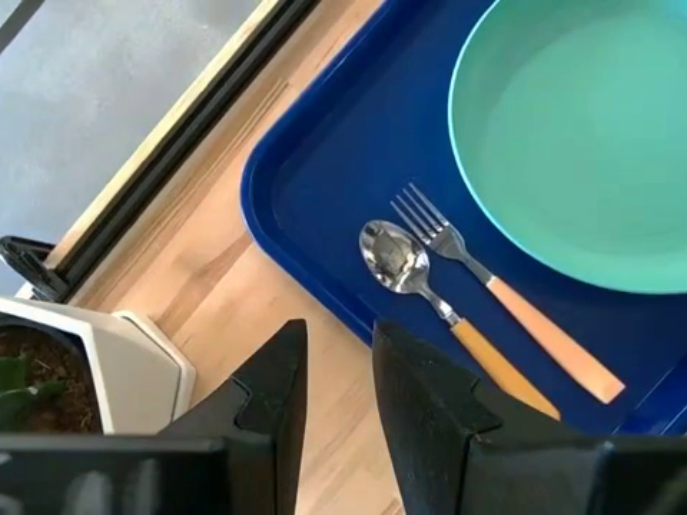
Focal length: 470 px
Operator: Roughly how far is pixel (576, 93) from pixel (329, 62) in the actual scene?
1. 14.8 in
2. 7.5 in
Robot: 2. 7.5 in
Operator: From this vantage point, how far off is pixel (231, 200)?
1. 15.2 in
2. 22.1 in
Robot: 1. 15.2 in
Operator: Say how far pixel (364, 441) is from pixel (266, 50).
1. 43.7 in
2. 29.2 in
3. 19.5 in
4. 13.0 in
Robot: 4. 13.0 in
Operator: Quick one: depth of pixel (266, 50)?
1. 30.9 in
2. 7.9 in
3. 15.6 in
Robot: 3. 15.6 in
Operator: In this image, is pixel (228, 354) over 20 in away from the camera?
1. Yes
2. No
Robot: 2. No
